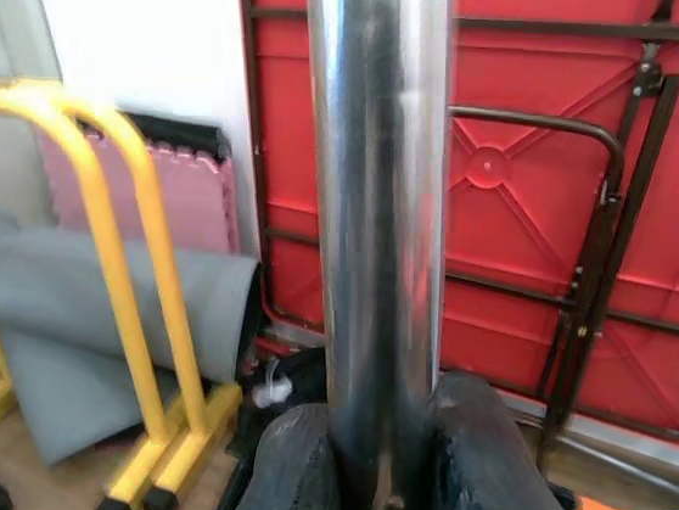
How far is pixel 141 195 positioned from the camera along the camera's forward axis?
771 mm

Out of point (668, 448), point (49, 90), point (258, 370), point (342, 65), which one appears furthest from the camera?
point (258, 370)

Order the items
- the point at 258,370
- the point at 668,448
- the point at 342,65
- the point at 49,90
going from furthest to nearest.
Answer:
the point at 258,370, the point at 668,448, the point at 49,90, the point at 342,65

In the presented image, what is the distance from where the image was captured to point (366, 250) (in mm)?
67

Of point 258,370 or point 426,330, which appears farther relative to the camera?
point 258,370

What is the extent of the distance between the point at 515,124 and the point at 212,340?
657 millimetres

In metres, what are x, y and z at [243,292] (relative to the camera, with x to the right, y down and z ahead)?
(-0.185, 0.073, 0.956)

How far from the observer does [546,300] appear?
834mm

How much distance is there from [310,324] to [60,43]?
2.874 feet

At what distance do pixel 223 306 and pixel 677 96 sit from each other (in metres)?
0.788

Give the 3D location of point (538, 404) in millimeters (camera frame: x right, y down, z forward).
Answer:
(367, 276, 923)

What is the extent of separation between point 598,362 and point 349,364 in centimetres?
91.9

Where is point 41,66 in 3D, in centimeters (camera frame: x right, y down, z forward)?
(-71.6, -45.4, 116.3)

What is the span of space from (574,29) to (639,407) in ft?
2.086

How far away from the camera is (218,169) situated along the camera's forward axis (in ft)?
3.337

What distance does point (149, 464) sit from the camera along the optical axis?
97.4cm

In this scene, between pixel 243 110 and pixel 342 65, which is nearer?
pixel 342 65

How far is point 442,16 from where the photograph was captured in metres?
0.060

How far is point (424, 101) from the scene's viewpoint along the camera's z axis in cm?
6.1

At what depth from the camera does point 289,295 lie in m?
1.084

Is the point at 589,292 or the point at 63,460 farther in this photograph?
the point at 63,460

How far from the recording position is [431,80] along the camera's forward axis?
0.200 feet
